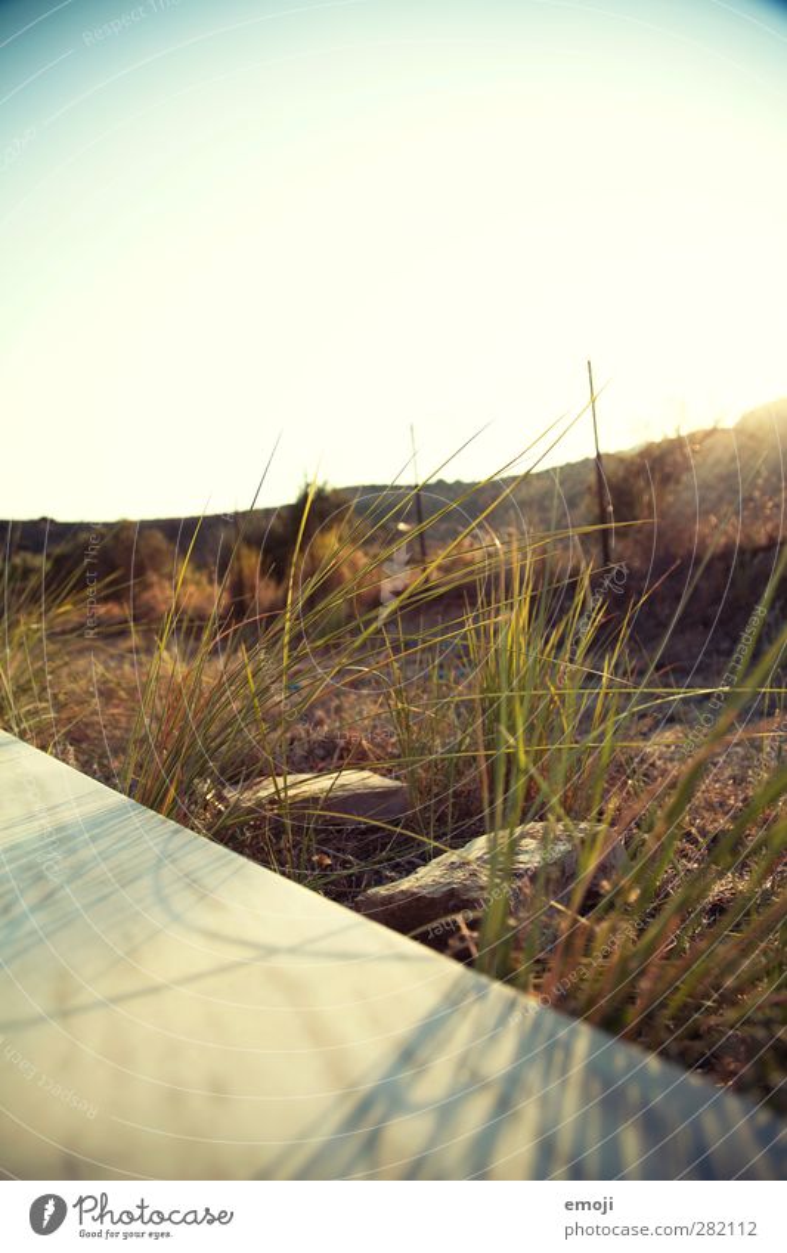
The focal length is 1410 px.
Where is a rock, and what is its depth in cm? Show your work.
Location: (471, 875)
Edge pixels: (359, 911), (616, 843)
Span in pixels = √((616 - 359)² + (911 - 843)²) = 266 px
Real span ≈ 30.0 cm
Depth = focal length × real span / span in pixels = 1410 × 30.0 / 266 = 159.0 cm
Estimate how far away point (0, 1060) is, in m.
1.065
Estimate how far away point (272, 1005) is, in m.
1.083
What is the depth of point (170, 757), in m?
2.017
